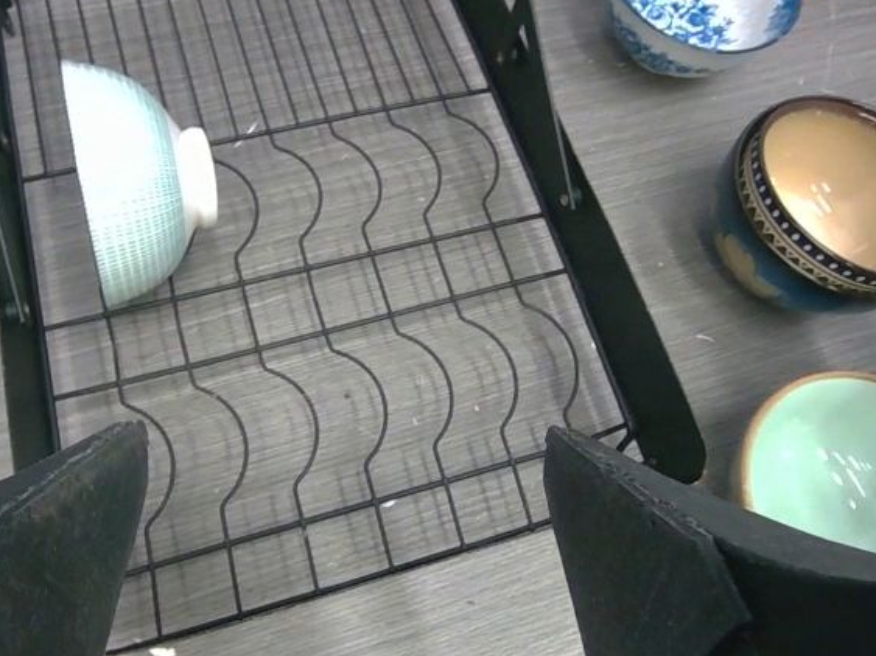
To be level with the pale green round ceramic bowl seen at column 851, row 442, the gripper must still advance 10.0 centimetres.
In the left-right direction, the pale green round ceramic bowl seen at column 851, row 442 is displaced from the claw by 24.9 centimetres right.
